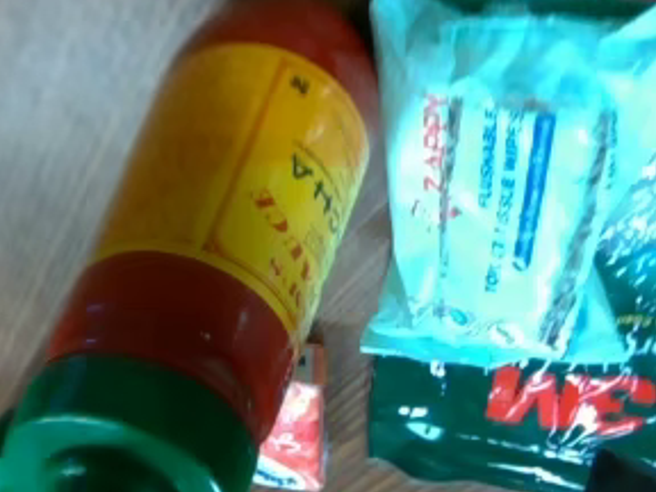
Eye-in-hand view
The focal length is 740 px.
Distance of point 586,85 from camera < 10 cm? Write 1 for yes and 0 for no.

0

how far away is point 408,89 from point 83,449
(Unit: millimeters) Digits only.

129

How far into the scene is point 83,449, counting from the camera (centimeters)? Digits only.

11.1

